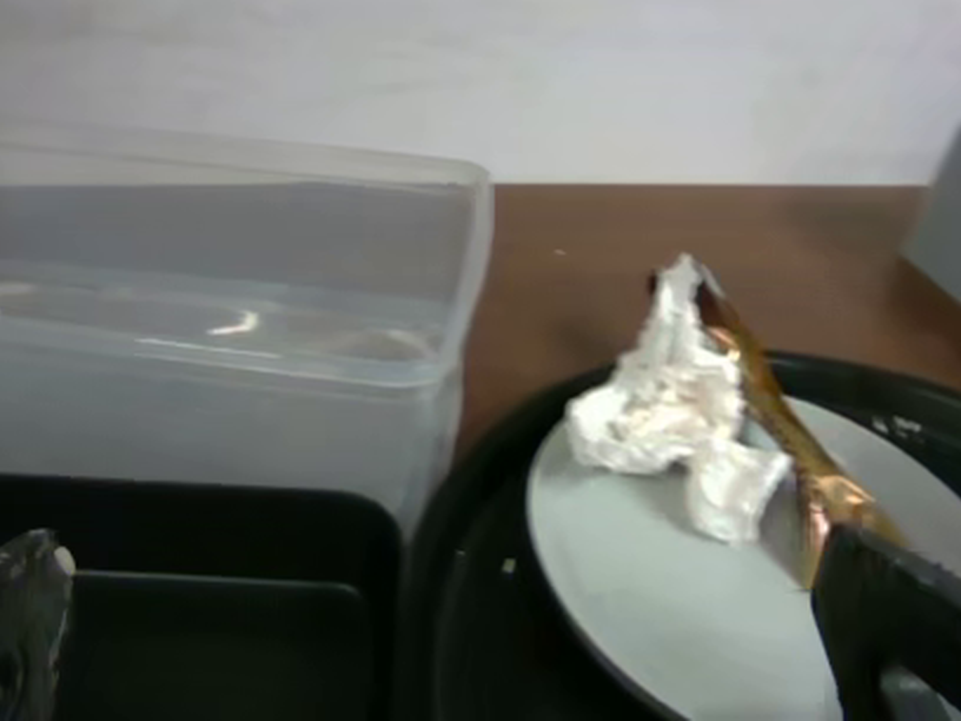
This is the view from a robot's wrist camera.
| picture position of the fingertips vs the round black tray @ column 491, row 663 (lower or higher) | higher |
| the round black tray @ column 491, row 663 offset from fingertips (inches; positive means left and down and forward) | [-0.6, 6.4, 4.5] |
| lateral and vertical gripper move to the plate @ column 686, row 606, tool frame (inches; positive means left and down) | [-3.6, 6.4] |
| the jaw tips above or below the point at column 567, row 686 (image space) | above |
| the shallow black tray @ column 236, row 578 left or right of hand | left |
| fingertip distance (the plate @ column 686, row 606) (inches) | 9.2 |
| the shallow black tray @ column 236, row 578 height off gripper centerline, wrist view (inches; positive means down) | 5.9 |
